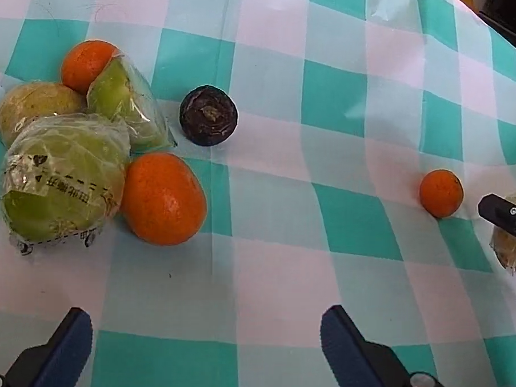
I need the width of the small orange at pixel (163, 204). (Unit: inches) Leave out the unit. 1.4
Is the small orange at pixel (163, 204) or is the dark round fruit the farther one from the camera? dark round fruit
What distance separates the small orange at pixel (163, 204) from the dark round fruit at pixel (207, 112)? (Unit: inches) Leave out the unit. 3.8
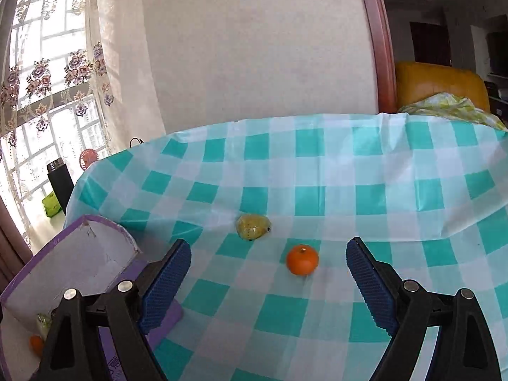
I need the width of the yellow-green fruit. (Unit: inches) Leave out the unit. 2.4
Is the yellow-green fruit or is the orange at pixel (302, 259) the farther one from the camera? yellow-green fruit
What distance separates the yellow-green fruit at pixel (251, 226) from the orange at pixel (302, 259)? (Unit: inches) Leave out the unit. 4.9
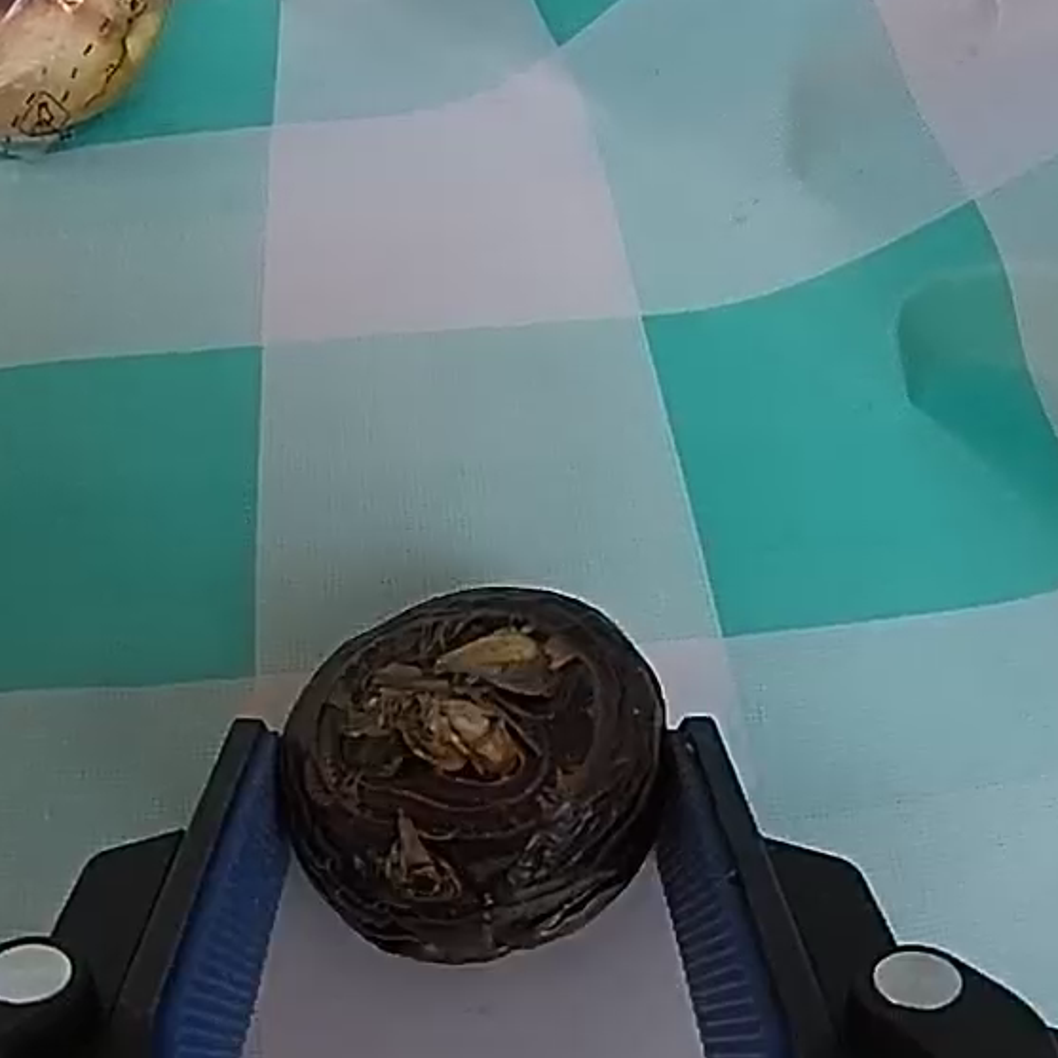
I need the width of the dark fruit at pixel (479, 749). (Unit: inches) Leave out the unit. 1.4
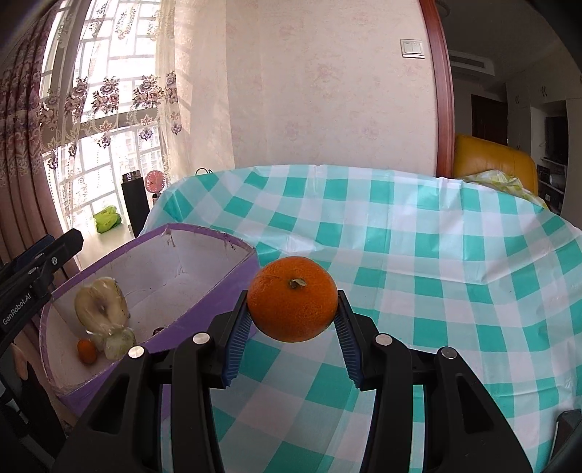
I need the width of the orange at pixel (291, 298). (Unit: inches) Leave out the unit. 1.7
